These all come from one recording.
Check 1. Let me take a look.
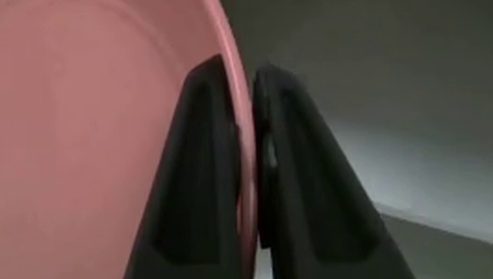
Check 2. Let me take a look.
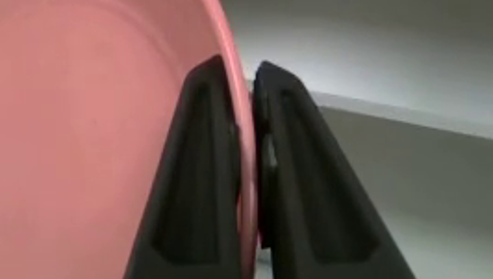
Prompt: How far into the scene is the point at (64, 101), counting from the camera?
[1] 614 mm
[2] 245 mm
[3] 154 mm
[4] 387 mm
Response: 3

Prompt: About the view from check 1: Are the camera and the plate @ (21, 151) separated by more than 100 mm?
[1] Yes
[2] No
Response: 1

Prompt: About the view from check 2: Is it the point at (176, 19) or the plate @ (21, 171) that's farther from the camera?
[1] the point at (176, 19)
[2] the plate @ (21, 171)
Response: 2

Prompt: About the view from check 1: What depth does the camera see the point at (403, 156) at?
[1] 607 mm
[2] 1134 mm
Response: 1

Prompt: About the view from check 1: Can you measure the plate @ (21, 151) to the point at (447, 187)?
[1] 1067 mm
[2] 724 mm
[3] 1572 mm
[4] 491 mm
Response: 4

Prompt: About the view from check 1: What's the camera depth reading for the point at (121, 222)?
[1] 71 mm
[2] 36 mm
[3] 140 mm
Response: 3

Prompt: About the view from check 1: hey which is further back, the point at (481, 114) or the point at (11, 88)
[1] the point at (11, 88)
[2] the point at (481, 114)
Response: 2

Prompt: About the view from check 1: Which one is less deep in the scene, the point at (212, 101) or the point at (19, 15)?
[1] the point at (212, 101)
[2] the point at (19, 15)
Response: 1

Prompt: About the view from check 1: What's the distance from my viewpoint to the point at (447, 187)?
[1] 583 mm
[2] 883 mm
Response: 1

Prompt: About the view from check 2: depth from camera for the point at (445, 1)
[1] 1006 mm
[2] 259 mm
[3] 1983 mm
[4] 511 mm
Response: 4

